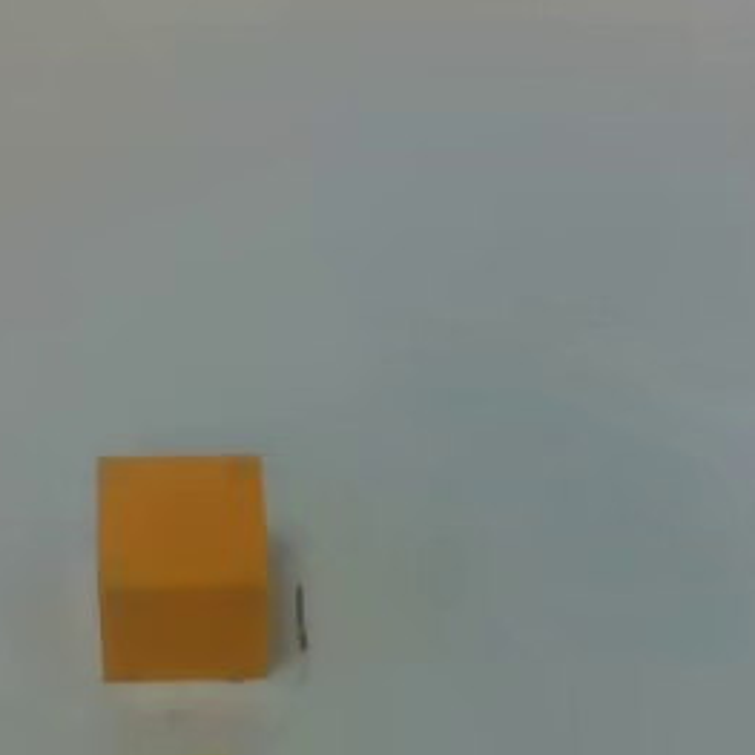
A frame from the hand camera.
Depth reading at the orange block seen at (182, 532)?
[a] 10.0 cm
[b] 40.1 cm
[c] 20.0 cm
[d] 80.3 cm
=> b
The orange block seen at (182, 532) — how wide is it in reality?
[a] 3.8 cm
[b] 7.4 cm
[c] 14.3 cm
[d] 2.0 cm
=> a
